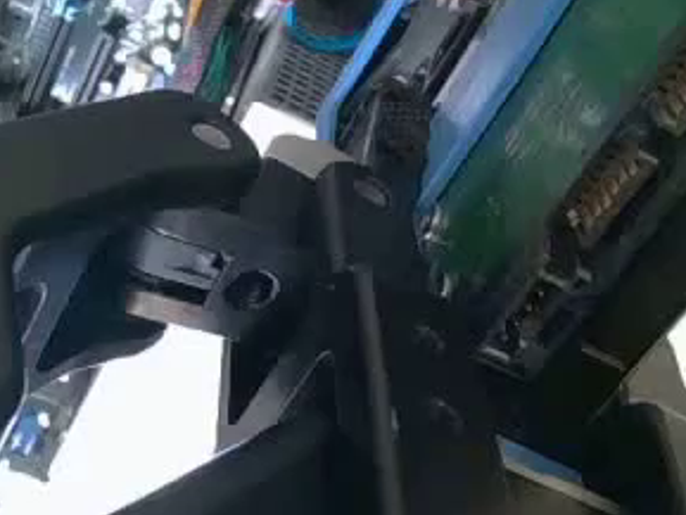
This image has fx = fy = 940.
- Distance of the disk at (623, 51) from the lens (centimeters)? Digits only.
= 10.0
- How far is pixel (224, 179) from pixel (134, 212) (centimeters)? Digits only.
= 1.2
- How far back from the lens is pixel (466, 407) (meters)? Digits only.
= 0.084
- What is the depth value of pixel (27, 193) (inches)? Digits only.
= 3.4
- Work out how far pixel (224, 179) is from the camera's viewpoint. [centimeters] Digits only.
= 10.4
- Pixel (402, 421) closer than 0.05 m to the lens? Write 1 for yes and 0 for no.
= 0
